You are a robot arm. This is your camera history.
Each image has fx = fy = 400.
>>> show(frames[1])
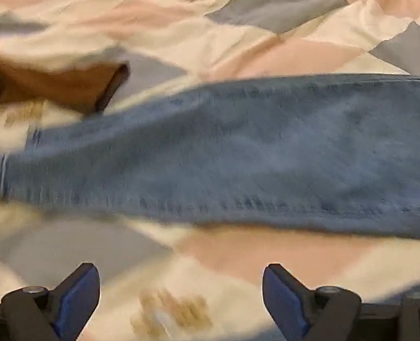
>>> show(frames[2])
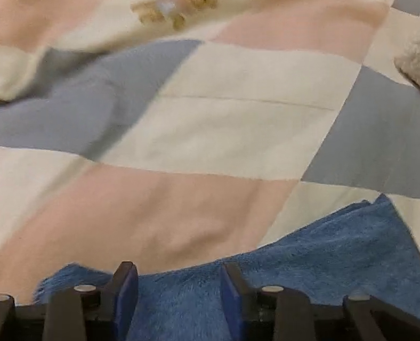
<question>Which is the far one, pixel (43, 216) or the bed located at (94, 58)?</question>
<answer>bed located at (94, 58)</answer>
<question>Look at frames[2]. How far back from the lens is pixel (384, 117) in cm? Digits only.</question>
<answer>30.4</answer>
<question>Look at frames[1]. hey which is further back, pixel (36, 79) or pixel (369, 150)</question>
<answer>pixel (36, 79)</answer>
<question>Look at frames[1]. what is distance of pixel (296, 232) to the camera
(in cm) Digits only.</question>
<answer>36.9</answer>
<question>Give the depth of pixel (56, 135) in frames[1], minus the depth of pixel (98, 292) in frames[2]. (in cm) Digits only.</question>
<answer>36.5</answer>
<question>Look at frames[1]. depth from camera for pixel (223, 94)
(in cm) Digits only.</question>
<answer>45.6</answer>
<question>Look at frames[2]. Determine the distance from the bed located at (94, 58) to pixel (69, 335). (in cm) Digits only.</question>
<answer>26.4</answer>
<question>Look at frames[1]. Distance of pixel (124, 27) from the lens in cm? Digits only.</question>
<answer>56.7</answer>
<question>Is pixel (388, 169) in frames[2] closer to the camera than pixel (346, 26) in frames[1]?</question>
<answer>yes</answer>
